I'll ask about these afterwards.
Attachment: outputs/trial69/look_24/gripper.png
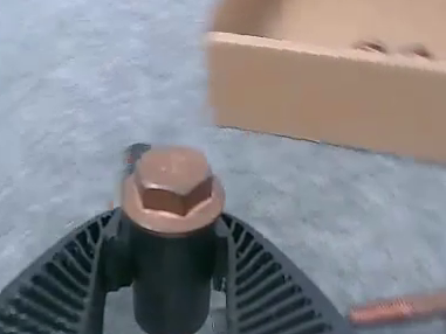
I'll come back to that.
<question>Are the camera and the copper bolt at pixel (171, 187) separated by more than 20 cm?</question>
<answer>nope</answer>
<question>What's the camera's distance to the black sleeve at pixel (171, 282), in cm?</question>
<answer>12.0</answer>
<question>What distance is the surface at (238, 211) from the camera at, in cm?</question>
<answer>28.8</answer>
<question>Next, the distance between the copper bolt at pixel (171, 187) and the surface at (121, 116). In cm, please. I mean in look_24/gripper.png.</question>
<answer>23.6</answer>
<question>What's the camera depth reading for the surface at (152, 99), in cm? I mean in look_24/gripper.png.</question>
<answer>34.4</answer>
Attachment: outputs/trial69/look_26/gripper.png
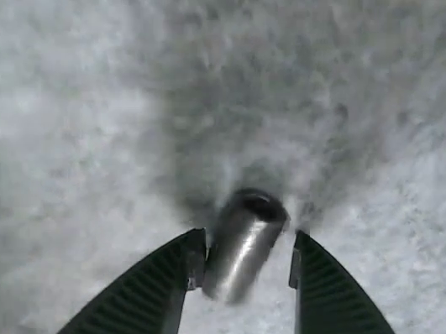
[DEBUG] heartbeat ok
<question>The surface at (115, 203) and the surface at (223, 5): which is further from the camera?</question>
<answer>surface at (115, 203)</answer>
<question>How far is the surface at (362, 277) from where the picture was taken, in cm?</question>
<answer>13.8</answer>
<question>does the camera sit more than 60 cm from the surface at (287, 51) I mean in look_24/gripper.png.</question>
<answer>nope</answer>
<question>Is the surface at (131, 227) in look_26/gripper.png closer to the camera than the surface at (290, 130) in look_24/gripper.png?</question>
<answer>yep</answer>
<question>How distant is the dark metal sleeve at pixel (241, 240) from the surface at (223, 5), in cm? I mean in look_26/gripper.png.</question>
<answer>6.4</answer>
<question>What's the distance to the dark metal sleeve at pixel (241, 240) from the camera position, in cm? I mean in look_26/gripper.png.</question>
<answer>11.1</answer>
